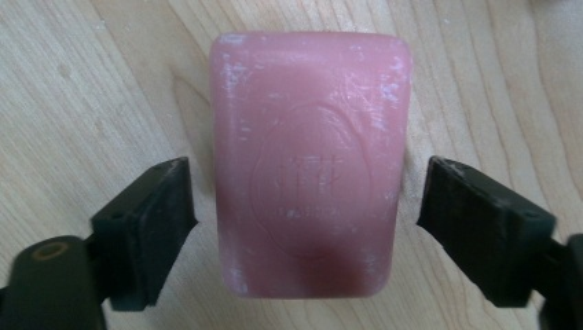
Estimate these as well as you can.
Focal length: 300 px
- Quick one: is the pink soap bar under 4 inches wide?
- Yes.
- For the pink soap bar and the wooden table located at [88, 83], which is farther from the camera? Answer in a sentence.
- Depth comparison of the pink soap bar and the wooden table: the farther is the wooden table.
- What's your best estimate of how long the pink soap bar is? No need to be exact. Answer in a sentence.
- Along its longest axis, the pink soap bar measures 3 inches.
